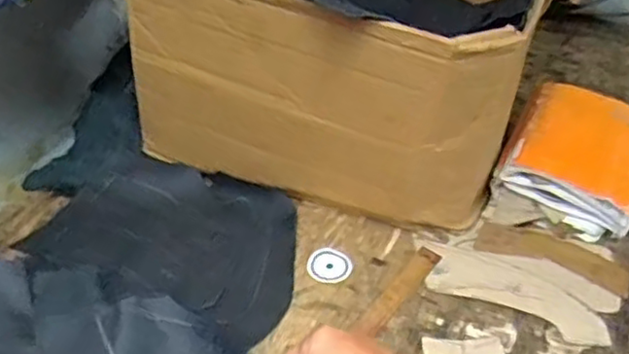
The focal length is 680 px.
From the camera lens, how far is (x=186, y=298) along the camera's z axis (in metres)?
0.578

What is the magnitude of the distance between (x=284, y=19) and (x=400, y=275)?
24.6cm

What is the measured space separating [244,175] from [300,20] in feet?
0.651

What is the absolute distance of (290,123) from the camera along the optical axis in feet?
1.957

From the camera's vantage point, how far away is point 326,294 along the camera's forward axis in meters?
0.592

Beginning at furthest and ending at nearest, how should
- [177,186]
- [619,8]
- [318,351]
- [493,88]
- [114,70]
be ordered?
1. [619,8]
2. [114,70]
3. [177,186]
4. [493,88]
5. [318,351]

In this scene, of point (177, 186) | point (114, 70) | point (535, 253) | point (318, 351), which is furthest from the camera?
point (114, 70)

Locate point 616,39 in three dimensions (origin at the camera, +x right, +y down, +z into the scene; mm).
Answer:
(437, -199, 956)

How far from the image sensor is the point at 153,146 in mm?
692

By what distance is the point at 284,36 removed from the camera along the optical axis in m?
0.538

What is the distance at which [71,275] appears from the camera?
58.5 cm

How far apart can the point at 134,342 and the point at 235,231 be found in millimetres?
169

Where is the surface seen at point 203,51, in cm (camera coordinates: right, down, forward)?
(-9.4, -10.7, 58.3)

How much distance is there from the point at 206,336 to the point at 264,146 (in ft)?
0.615

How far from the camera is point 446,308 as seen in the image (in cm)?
57.2

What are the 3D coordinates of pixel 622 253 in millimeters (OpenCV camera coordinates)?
(291, 72, 620)

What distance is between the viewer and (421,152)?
0.569 m

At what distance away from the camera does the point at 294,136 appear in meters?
0.606

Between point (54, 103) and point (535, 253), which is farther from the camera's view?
point (54, 103)

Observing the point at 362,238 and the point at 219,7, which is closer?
the point at 219,7

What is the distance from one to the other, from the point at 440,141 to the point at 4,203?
438mm

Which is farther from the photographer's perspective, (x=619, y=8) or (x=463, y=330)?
(x=619, y=8)

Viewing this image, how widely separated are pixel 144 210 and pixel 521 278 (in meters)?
0.362
